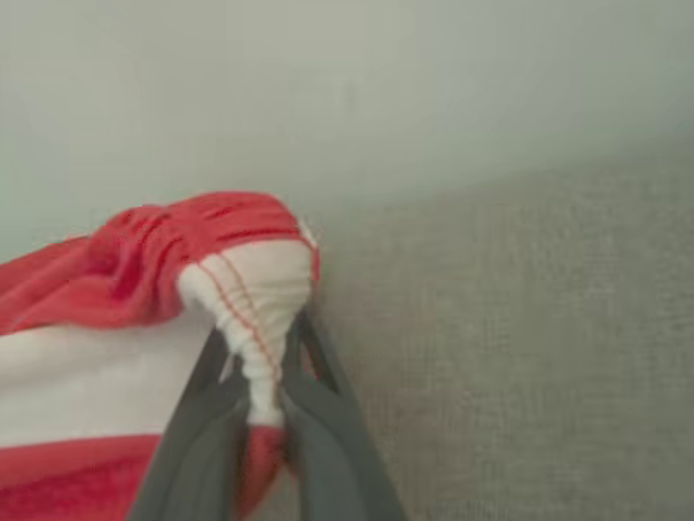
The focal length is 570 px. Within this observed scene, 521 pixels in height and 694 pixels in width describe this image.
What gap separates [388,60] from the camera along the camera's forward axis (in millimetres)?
387

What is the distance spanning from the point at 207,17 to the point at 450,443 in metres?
0.32

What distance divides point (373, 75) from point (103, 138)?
0.723 feet

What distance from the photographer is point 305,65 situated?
1.288 feet

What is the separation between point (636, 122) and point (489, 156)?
0.313 feet

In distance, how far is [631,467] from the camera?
0.15 m

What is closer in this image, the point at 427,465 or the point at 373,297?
the point at 427,465

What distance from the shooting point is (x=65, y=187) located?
0.47 m

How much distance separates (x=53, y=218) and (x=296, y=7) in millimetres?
298

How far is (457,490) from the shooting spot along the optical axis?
162 mm

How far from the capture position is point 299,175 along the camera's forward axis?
1.471 ft

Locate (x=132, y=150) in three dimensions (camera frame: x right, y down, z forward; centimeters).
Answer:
(-17.4, -9.0, 44.7)

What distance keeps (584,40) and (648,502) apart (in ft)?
1.01

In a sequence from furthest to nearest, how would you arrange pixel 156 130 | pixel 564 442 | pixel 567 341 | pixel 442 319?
pixel 156 130, pixel 442 319, pixel 567 341, pixel 564 442

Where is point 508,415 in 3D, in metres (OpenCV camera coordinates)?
(0.050, 0.048, 0.176)

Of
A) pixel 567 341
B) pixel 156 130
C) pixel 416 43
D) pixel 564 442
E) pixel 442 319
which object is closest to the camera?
pixel 564 442

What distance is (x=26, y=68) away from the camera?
0.41 m

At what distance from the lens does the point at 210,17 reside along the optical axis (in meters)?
0.38

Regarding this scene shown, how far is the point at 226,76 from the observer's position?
40.2 cm

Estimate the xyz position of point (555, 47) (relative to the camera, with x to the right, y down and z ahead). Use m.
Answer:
(0.130, -0.134, 0.374)

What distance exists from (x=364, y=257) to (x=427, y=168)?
18.9 centimetres

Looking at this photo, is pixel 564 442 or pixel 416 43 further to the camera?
pixel 416 43
